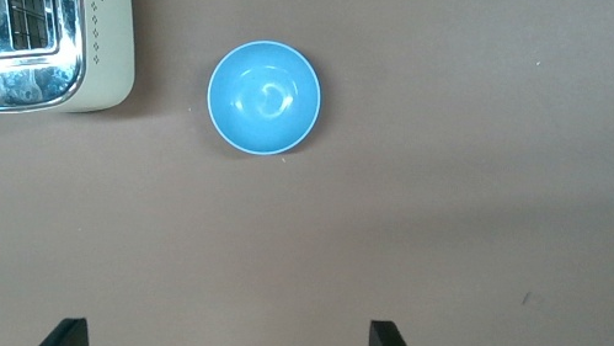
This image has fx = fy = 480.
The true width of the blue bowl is 13.7 centimeters.
